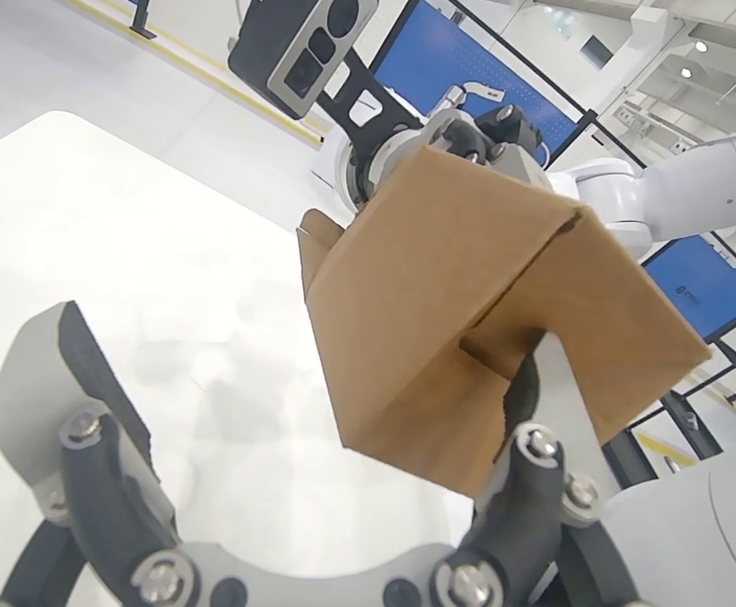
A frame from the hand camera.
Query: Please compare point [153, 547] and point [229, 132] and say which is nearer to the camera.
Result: point [153, 547]
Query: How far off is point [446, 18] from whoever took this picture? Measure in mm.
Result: 2488 millimeters
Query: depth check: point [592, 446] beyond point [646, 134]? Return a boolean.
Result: false
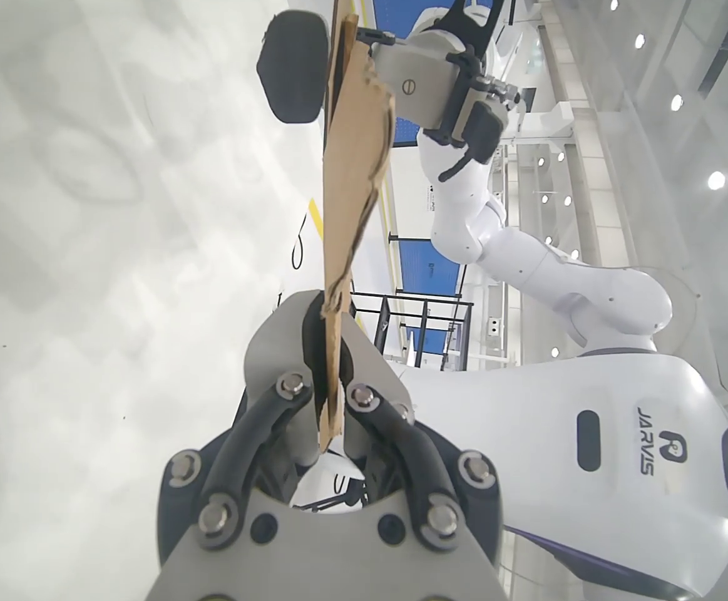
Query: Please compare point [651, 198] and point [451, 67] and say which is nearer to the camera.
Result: point [451, 67]
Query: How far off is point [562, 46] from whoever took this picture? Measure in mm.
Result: 5064 millimeters
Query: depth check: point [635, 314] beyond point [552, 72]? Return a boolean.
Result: false
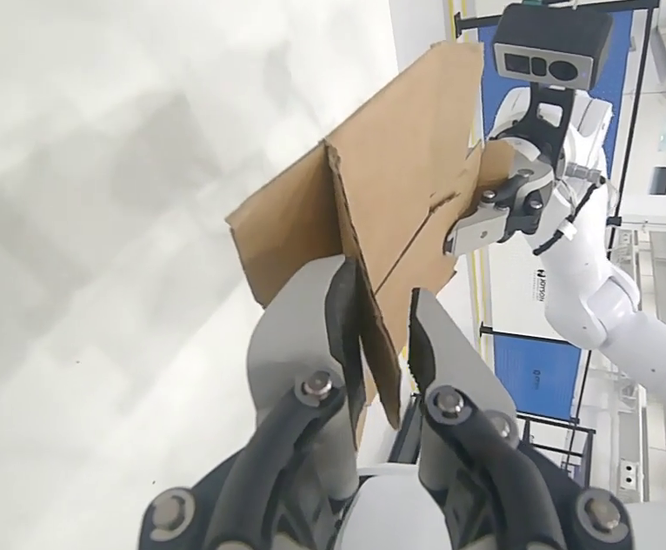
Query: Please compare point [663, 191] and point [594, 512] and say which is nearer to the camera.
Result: point [594, 512]
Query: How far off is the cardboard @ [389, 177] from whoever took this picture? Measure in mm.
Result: 166 millimeters
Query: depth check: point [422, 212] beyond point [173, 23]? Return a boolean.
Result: false
